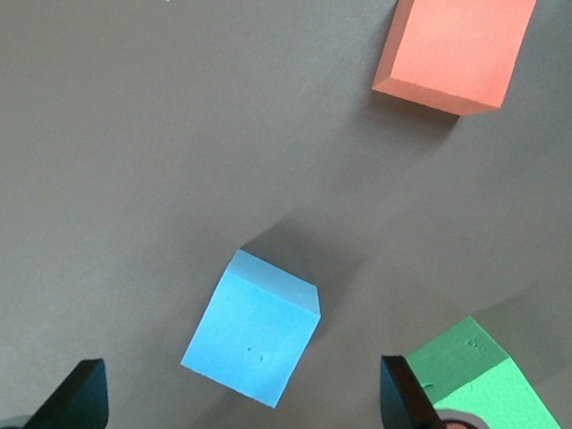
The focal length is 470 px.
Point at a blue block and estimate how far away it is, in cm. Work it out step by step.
Pixel: (260, 321)
Endpoints: (208, 306), (302, 352)
Apparent size = √((302 - 208)² + (352 - 306)²) = 105 px
Real size ≈ 5.8 cm
Distance = focal length × real size / apparent size = 470 × 5.8 / 105 = 26.0 cm
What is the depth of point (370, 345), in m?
0.31
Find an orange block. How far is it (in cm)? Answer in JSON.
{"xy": [459, 23], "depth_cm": 23.5}
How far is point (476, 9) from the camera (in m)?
0.23
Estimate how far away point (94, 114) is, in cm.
30.8
